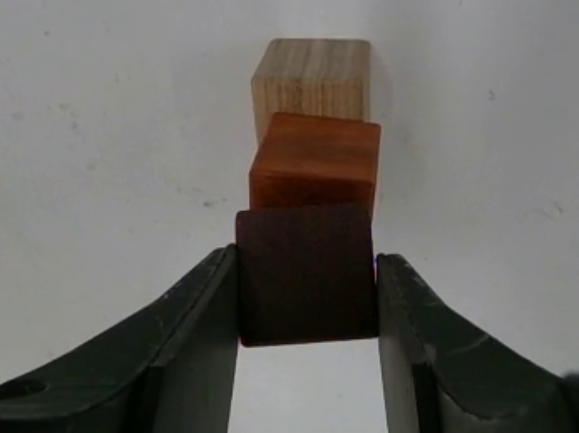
(1) How far away does the spot at [72, 183] sit from the point where this was shot?
Solution: approx. 238 mm
(2) Guess how far the orange cube located at [317, 166] is from the lens.
Solution: approx. 151 mm
(3) Given the spot at [447, 407] and the dark brown cube located at [307, 259], return the one closer to the camera.
Solution: the spot at [447, 407]
(4) The tan block located at [313, 81] and the spot at [390, 356]: which one is nearer to the camera?
Solution: the spot at [390, 356]
(5) I'm trying to tell which is farther from the camera, the spot at [225, 415] or the spot at [81, 338].
Solution: the spot at [81, 338]
(6) Hey, which is nearer the camera, the spot at [290, 131] or the spot at [34, 47]?
Solution: the spot at [290, 131]
(7) How far is the dark brown cube located at [307, 259] from the orange cube located at [317, 166]?
Solution: approx. 22 mm
(8) how far between the spot at [390, 356] and the tan block located at [313, 81]
Solution: approx. 81 mm
